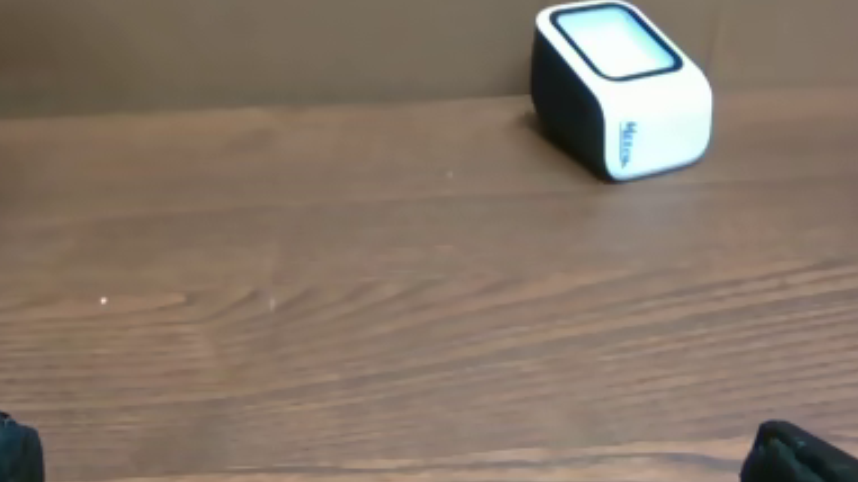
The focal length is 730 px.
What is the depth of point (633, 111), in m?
0.47
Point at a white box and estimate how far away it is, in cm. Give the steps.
Location: (620, 91)
Edge pixels: (530, 90), (710, 90)
Apparent span = 710 − 530 = 180 px
Actual span ≈ 12.4 cm
Distance from the camera = focal length × actual span / apparent span = 730 × 12.4 / 180 = 50.3 cm
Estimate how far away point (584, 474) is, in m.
0.29
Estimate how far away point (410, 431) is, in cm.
31.2
